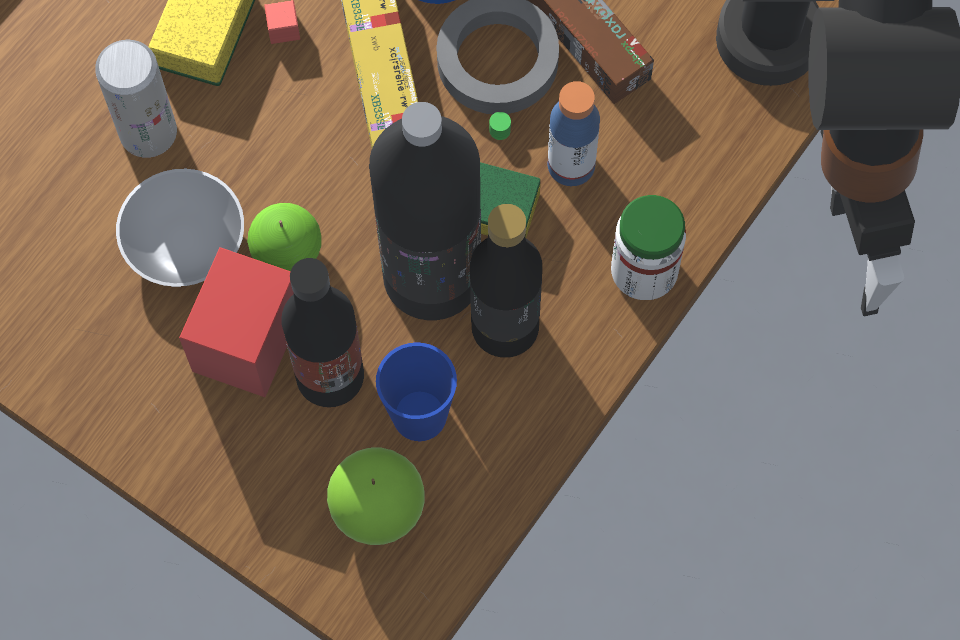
Input: How far does the jar @ (x=648, y=247) sit from the bottle @ (x=505, y=286)?
Output: distance from the bottle @ (x=505, y=286) to the jar @ (x=648, y=247) is roughly 0.14 metres
Input: Taking 4 metres as the threshold, is the bottle @ (x=505, y=286) beyond it from the camera? Write 1 for yes and 0 for no.
Output: 0
Input: What's the range from the camera to the jar @ (x=648, y=247)?
Output: Seen from the camera, the jar @ (x=648, y=247) lies at a depth of 1.80 metres.
Input: what depth is point (x=633, y=62) at
Output: The z-distance from the camera to point (x=633, y=62) is 1.94 metres.
Input: Estimate the distance from the camera to point (x=421, y=636).
Output: The distance between the camera and point (x=421, y=636) comes out to 1.79 metres.
Input: Compute the depth of the can @ (x=136, y=98) in camera coordinates.
Output: In this image, the depth of the can @ (x=136, y=98) is roughly 1.84 metres.
Input: Please give distance of point (x=698, y=228) from the can @ (x=136, y=98).
Output: The distance separating point (x=698, y=228) and the can @ (x=136, y=98) is roughly 0.51 metres.
